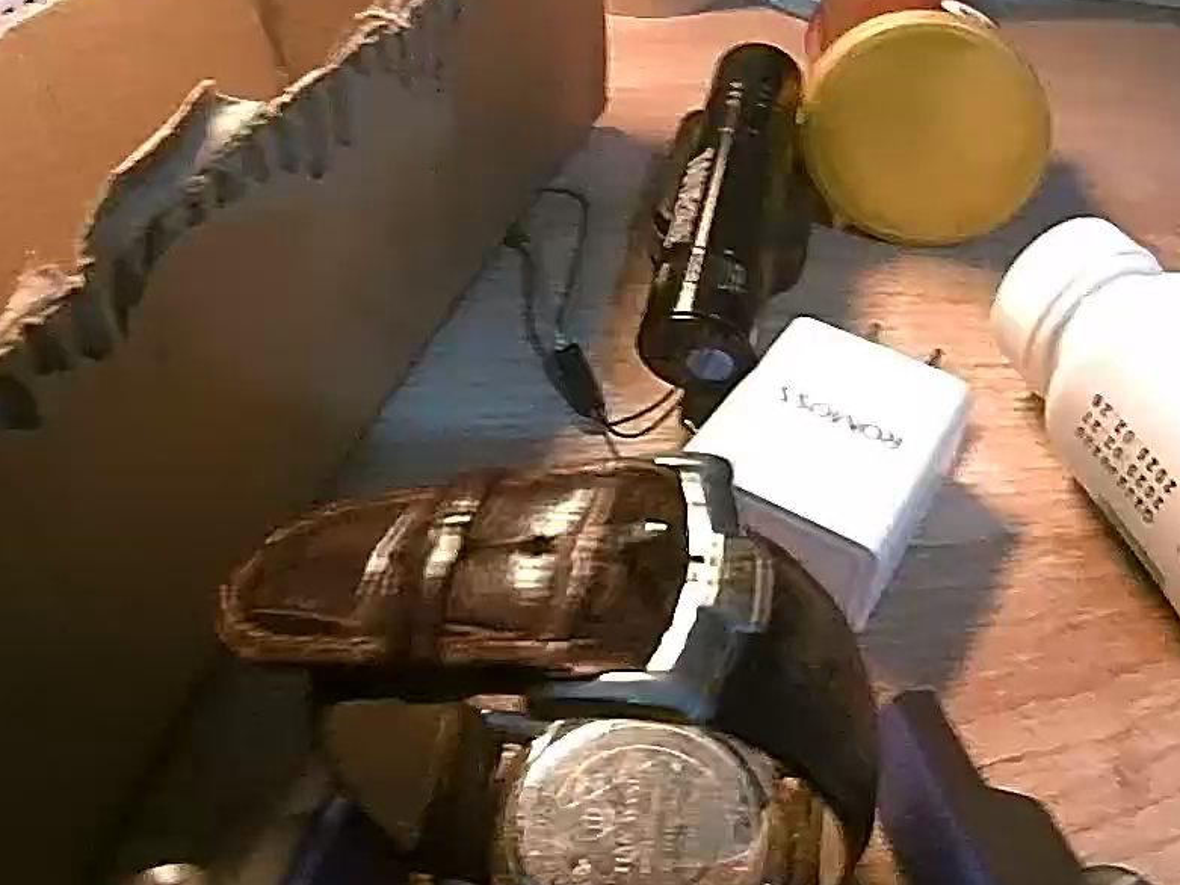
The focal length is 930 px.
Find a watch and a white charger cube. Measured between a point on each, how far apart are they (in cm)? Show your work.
Watch: at (596, 703), depth ≈ 7.2 cm
White charger cube: at (840, 437), depth ≈ 13.6 cm
Offset in the image plane ≈ 4.0 cm
Depth offset = 13.6 − 7.2 = 6.4 cm
Straight-line distance = √(offset in the image plane² + depth offset²) = √(4.0² + 6.4²) = 7.5 cm
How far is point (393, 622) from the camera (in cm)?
7.5
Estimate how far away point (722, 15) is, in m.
0.319
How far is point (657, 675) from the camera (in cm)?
7.1
